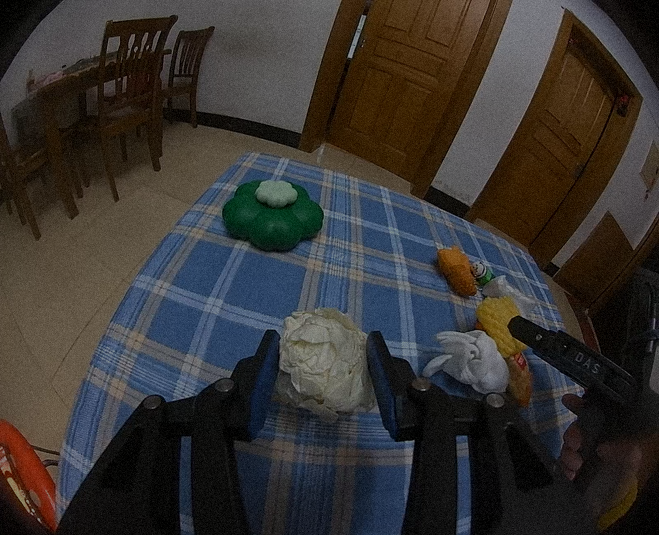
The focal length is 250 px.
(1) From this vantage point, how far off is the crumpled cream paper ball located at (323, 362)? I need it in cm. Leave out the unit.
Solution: 10.4
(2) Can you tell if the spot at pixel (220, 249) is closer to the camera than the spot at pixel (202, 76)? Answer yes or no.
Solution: Yes.
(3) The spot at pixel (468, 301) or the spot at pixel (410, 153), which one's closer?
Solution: spot at pixel (468, 301)
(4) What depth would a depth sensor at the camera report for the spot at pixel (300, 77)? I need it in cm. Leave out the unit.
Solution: 133.7
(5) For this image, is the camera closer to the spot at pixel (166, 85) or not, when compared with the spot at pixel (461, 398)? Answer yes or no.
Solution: No.
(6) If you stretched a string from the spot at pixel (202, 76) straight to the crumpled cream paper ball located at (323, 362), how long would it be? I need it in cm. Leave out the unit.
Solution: 232.4
